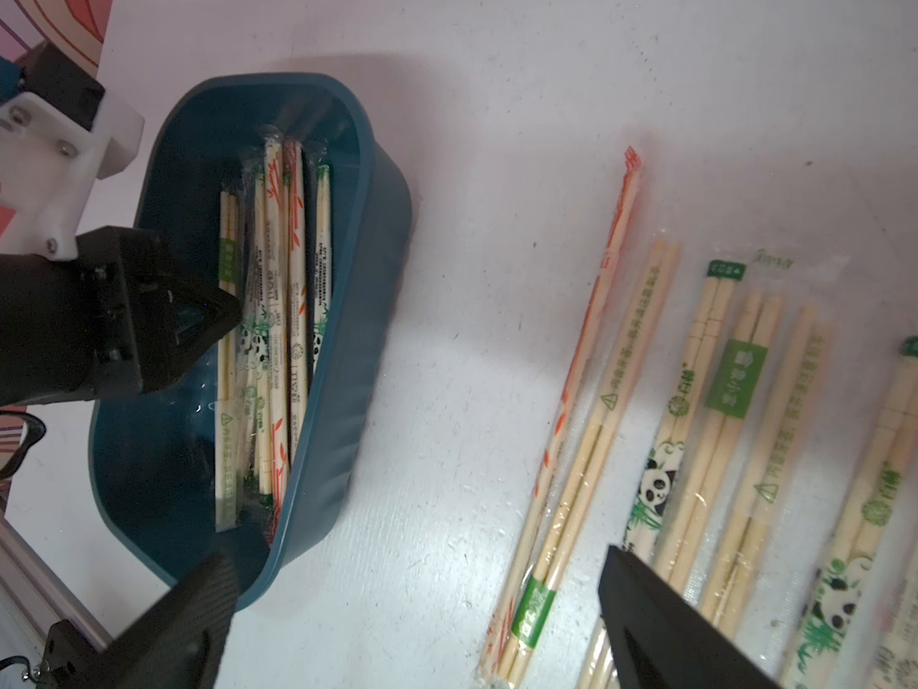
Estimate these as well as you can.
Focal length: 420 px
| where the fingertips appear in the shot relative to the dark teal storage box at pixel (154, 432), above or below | Below |
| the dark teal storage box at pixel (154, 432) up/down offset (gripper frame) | Down: 0.097 m |
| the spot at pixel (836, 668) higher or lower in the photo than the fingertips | Lower |
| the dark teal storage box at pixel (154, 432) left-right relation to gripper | Left |
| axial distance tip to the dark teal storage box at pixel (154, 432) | 0.169 m |
